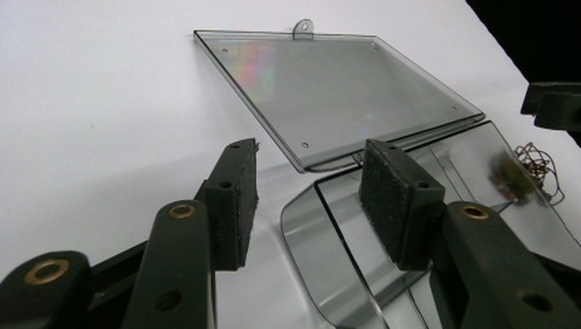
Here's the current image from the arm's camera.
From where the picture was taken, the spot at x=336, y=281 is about 13 centimeters away.
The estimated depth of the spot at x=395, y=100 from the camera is 21 centimeters.
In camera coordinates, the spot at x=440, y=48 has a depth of 36 centimeters.
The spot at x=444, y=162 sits 25 centimeters from the camera.
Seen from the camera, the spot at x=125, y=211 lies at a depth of 13 centimeters.
